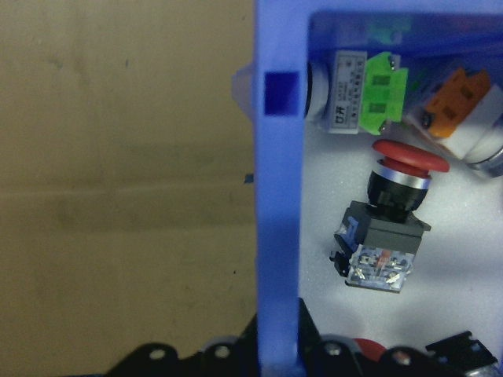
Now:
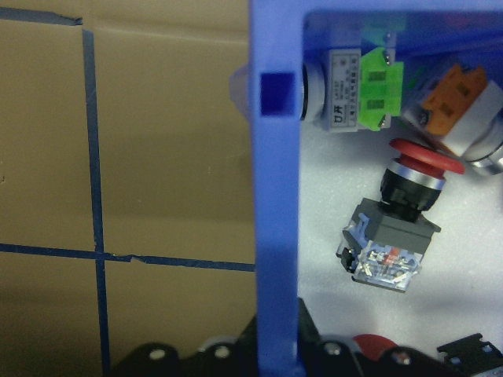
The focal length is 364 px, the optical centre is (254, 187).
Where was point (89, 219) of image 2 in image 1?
out of view
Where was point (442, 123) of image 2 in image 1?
moved
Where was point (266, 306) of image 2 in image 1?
moved
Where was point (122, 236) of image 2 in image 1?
out of view
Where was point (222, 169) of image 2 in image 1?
[22, 303]
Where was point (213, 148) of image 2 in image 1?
[8, 287]
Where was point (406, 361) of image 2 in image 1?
on the gripper
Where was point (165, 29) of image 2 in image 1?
out of view
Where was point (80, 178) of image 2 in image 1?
out of view
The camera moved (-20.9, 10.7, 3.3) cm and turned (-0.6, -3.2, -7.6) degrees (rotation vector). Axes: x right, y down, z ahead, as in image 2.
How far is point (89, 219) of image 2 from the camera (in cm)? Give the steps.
In image 1: out of view, so can't triangulate
Depth ≈ 38.9 cm
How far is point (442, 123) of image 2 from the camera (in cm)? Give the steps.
In image 1: it moved, so can't triangulate
Depth ≈ 22.3 cm
